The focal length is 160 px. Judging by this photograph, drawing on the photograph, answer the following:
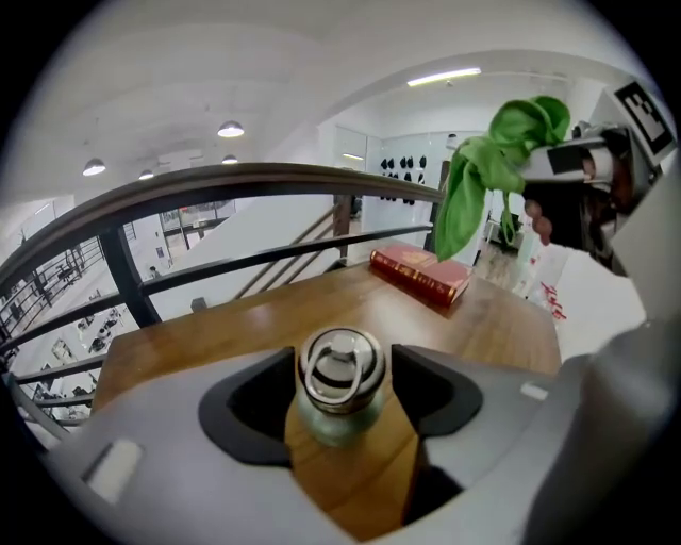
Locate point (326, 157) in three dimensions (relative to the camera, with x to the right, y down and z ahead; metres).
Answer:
(-0.326, -2.077, 2.566)

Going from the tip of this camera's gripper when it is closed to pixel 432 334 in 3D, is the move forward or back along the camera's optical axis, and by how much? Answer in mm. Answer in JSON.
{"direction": "forward", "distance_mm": 155}

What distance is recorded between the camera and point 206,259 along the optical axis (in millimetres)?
1439

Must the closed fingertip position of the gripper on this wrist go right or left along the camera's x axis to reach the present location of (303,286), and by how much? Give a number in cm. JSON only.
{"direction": "left", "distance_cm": 10.7}

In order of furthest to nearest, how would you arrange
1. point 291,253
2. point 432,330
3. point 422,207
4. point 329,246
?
1. point 422,207
2. point 329,246
3. point 291,253
4. point 432,330

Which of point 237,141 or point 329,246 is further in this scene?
point 237,141

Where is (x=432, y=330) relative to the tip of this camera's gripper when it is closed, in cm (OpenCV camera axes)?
(16.3, 6.4, 16.5)

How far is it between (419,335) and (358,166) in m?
3.895

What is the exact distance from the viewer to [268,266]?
6.046 feet

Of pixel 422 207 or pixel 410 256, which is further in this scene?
pixel 422 207

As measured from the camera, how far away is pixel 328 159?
259.9cm

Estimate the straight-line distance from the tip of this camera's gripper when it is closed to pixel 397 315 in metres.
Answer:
0.229

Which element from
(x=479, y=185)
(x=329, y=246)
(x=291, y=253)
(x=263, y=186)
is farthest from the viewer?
(x=329, y=246)

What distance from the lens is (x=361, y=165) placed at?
3271mm

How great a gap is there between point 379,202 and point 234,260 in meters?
3.912

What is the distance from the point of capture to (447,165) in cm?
91.9

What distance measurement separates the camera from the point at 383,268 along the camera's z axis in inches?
18.36

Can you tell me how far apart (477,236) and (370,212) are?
2499 mm

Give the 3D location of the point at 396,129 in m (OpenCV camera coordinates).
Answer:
(1.136, -3.058, 2.707)

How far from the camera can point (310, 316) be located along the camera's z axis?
29.7cm

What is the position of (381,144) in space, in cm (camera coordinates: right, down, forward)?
(89.1, -299.7, 317.3)

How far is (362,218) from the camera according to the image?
3.948 meters

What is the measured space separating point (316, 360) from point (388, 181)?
64.4 cm

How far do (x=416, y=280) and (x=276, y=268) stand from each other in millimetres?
1871

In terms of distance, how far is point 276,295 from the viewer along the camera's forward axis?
1.145ft

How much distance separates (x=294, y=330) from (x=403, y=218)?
3.661 meters

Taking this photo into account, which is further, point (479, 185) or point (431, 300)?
point (431, 300)
